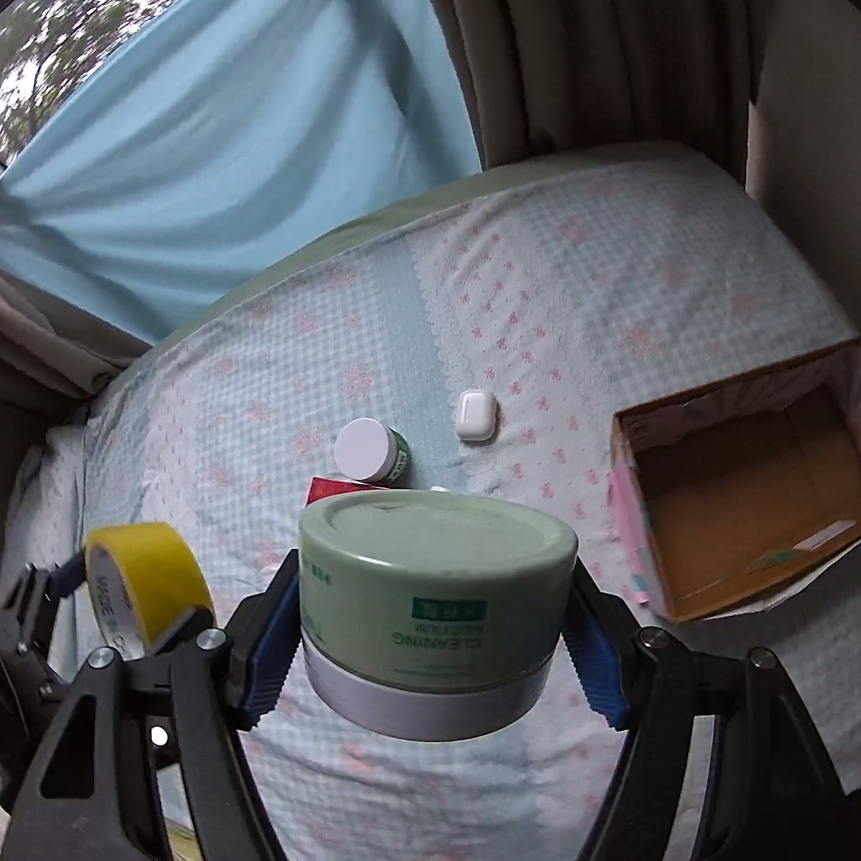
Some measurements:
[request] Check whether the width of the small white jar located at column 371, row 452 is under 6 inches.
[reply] Yep.
